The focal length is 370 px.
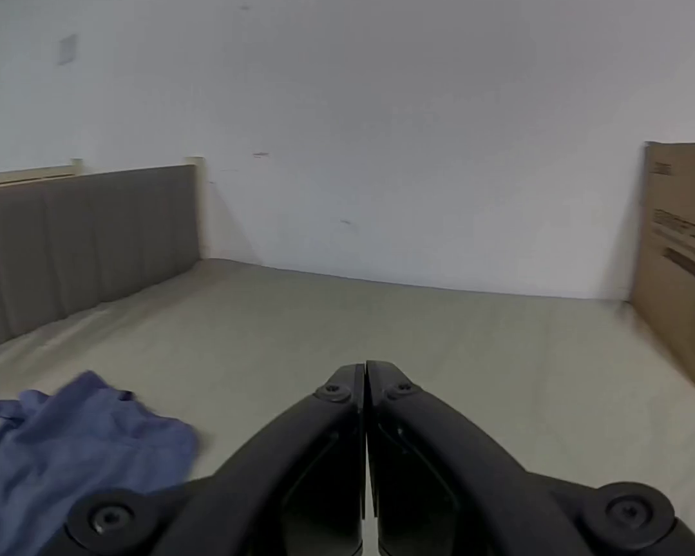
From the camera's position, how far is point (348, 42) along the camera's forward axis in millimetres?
976

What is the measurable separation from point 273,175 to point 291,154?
0.100 m

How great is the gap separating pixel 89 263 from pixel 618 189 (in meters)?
1.546

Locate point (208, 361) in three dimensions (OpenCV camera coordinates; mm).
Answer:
(-282, 178, 714)

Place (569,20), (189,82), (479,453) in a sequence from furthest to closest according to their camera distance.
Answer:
(189,82), (569,20), (479,453)

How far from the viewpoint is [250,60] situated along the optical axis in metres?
1.092

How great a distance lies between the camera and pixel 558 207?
95.2 centimetres

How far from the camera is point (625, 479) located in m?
0.376

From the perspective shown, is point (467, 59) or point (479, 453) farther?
point (467, 59)

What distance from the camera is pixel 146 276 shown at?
108.7 centimetres

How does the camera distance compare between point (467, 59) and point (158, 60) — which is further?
point (158, 60)

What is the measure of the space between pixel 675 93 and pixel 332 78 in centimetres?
111.2

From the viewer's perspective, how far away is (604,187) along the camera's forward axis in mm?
887

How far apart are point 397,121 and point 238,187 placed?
619 mm

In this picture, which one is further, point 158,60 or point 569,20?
point 158,60

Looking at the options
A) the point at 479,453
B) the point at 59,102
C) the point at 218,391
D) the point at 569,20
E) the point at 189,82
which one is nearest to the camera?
the point at 479,453

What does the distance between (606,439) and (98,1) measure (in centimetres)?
246.4

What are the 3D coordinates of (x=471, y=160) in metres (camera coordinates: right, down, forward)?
(0.363, -0.336, 0.990)

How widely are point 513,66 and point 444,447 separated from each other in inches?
43.52

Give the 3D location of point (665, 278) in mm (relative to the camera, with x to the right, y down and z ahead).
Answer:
(816, 45, 718)

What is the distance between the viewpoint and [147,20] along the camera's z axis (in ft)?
3.821

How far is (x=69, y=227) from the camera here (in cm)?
79.0

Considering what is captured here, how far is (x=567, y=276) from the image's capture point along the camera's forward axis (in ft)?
3.317
